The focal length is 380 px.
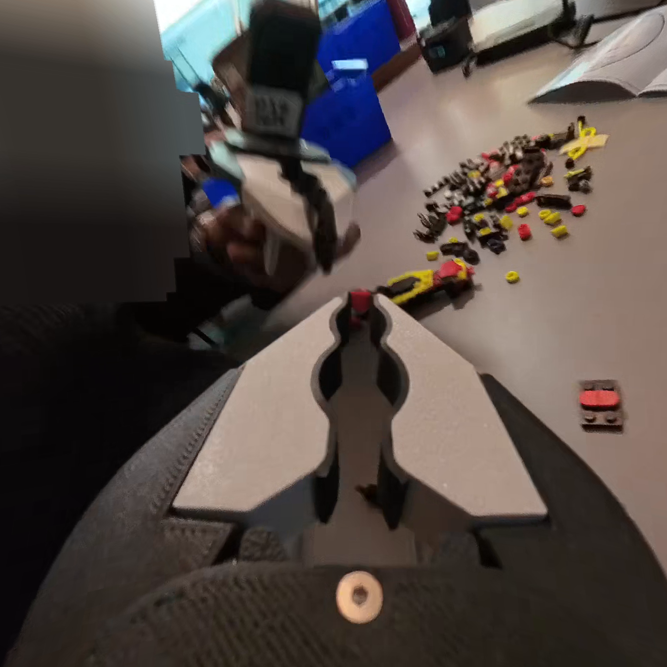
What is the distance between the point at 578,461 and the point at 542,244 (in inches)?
9.24

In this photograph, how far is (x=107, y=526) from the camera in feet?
0.212

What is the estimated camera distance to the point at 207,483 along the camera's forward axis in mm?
70

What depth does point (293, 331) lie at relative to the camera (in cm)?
11.1

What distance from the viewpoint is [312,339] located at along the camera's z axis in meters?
0.107

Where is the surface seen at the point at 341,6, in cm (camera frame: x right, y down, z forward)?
(10.0, -326.9, 382.2)

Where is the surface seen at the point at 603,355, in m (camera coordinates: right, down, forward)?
(0.139, 0.011, 0.187)

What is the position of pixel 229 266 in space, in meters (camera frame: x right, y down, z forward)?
(-0.085, -0.057, 0.331)

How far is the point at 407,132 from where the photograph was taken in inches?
21.92

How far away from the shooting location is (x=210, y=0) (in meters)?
4.550

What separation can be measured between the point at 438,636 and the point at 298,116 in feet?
1.022

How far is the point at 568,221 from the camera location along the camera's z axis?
0.261 metres

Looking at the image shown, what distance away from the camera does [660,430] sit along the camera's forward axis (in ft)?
0.503

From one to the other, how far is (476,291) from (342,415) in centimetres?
12.9

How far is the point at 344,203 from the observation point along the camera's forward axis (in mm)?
206

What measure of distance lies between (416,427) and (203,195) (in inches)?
22.46
